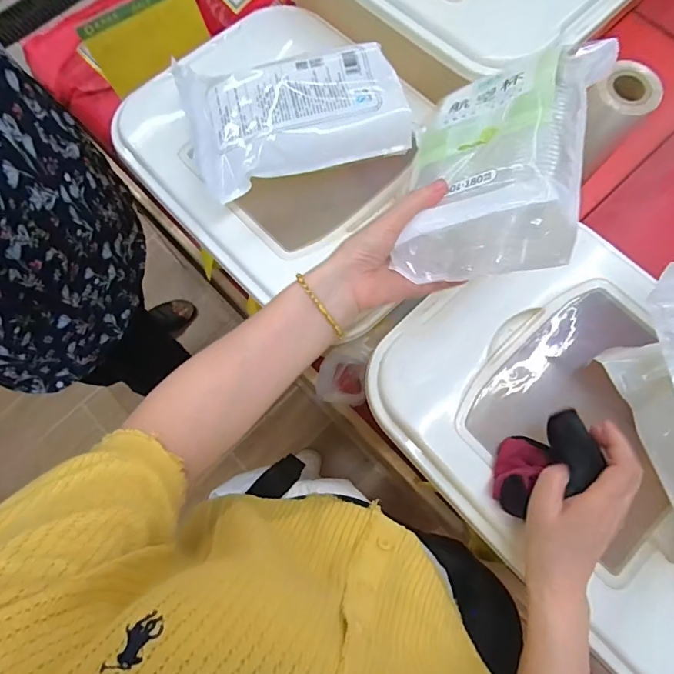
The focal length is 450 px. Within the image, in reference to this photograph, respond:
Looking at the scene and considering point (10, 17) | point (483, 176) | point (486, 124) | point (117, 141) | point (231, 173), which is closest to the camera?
point (483, 176)

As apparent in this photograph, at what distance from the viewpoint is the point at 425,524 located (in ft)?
4.214

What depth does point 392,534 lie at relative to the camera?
0.393 meters

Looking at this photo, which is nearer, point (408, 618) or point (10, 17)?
point (408, 618)

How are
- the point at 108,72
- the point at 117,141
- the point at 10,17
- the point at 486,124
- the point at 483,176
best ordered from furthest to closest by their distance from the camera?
the point at 10,17
the point at 108,72
the point at 117,141
the point at 486,124
the point at 483,176

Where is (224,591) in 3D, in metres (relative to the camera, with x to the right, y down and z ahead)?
(-0.058, 0.130, 0.231)

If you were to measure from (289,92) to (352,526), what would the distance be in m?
0.452

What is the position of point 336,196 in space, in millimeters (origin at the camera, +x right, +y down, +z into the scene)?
(-1, -185, 593)

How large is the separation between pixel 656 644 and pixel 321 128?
59.6 centimetres

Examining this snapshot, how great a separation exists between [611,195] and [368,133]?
0.419 m

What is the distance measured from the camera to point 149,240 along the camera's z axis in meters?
1.579

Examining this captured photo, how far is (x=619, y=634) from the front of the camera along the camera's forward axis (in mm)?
416

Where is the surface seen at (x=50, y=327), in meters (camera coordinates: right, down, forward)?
(-0.370, -0.012, 0.582)

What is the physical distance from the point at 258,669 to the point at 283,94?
1.675 feet

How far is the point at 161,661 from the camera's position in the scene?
19.4 cm

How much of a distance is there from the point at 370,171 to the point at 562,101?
252 millimetres

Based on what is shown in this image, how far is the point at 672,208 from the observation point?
0.643 metres

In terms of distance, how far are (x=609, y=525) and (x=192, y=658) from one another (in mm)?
325

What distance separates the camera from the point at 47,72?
0.839 meters

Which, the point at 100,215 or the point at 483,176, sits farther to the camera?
the point at 100,215

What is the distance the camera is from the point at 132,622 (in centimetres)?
19.9

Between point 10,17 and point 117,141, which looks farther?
point 10,17

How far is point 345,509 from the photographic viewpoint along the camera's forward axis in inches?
16.46
